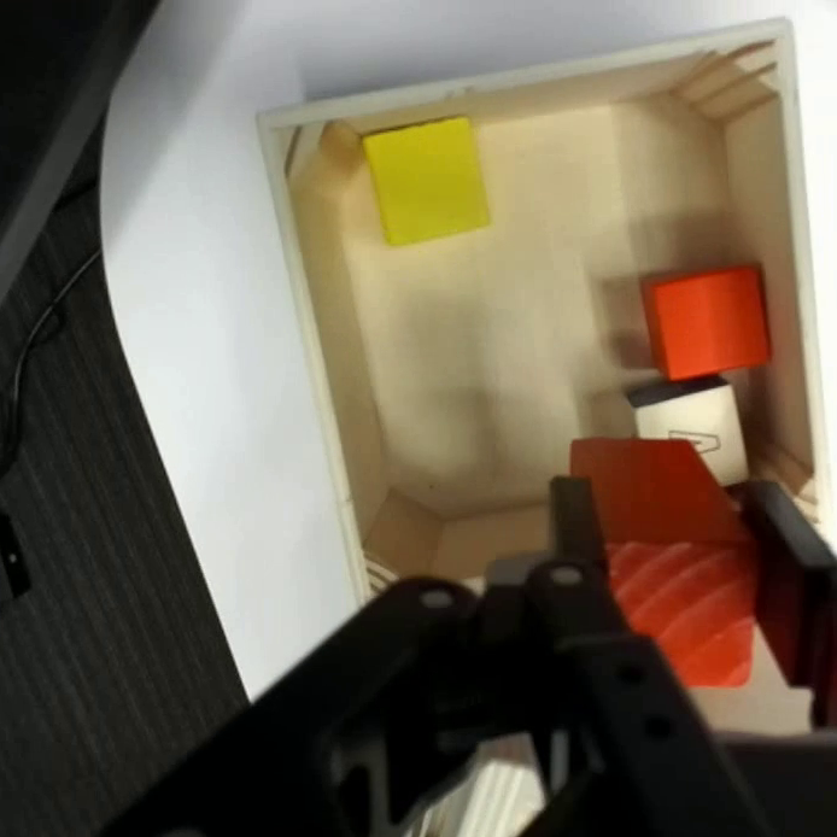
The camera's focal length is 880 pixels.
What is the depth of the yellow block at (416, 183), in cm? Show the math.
Real span ~ 3.1 cm
Edges: (374, 192), (481, 170)
Apparent span = sqrt((481 - 374)**2 + (192 - 170)**2) = 109 px
Distance = focal length * real span / apparent span = 880 * 3.1 / 109 = 25.0 cm
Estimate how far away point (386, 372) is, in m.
0.29
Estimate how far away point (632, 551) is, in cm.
15.3
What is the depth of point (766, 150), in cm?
23.3
